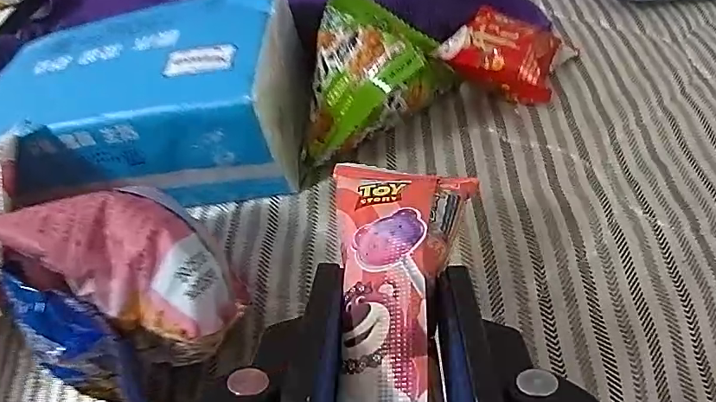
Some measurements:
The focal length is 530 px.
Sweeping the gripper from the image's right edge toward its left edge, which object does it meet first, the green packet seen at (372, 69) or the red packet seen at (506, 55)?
the red packet
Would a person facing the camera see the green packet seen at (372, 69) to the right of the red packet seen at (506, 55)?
yes
